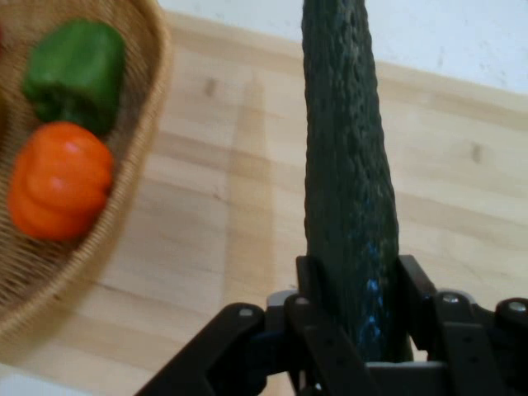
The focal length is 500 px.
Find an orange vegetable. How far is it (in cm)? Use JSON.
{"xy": [61, 179], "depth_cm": 31.8}
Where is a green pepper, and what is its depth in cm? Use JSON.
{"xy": [74, 76], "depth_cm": 36.4}
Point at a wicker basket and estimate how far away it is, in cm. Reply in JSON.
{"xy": [37, 270], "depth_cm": 36.1}
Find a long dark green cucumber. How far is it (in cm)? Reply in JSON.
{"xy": [351, 223], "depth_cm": 16.7}
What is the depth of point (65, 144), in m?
0.330
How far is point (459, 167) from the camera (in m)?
0.418
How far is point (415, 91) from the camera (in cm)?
45.1
